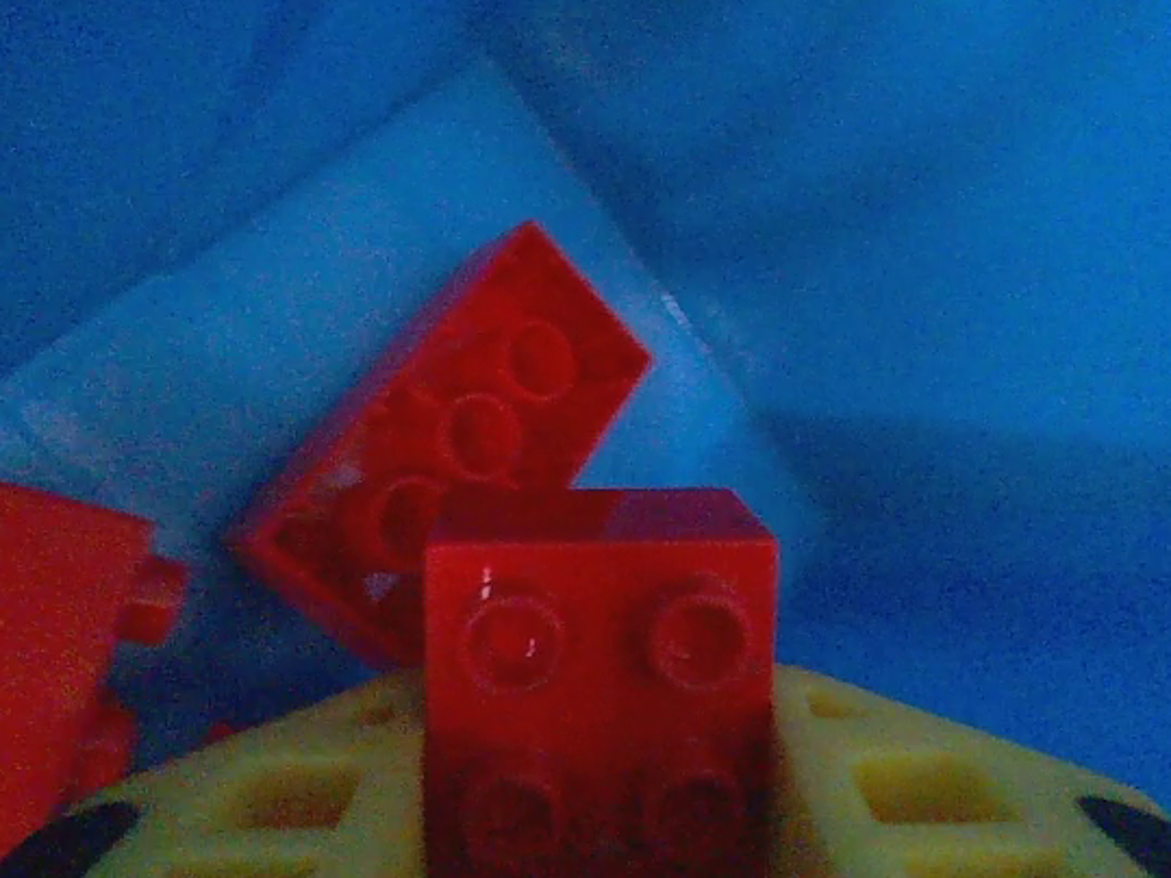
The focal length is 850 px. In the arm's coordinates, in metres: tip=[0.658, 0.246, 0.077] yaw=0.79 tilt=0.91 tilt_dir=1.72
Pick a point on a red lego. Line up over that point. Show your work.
Red lego: pixel (605, 620)
Spot straight below the gripper: (598, 711)
Offset right in the picture ~ -0.011 m
Offset up in the picture ~ 0.010 m
Picture right, in the arm's axes = (cos(yaw), sin(yaw)) = (cos(0.79), sin(0.79)) = (0.704, 0.710)
Picture up, in the arm's axes = (-sin(yaw), cos(yaw)) = (-0.710, 0.704)
Move = offset right * picture right + offset up * picture up = -0.011 * (0.704, 0.710) + 0.010 * (-0.710, 0.704) = (-0.015, -0.001) m
New position = tip + move = (0.658, 0.246) + (-0.015, -0.001) = (0.643, 0.245) m
Length of the move = sqrt((-0.015)**2 + (-0.001)**2) = 0.015 m
Lined up to begin with (within 0.02 m)? 0.015 < 0.02, so yes
